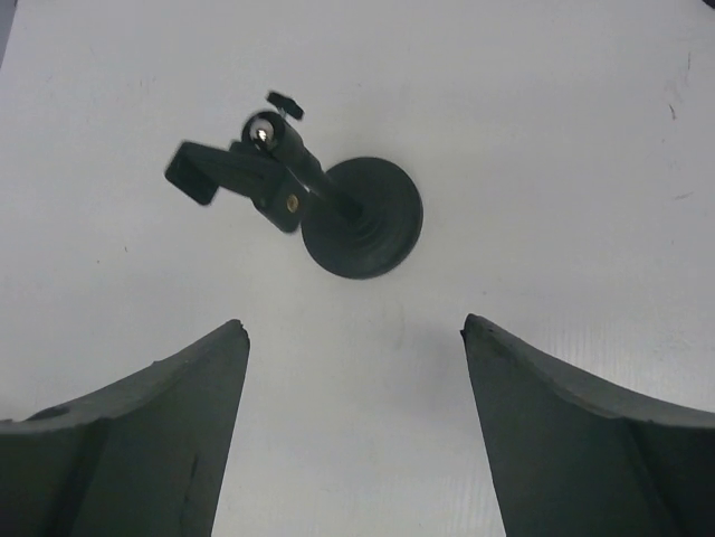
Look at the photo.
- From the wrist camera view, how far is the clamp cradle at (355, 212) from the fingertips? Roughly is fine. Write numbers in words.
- Twenty-three centimetres
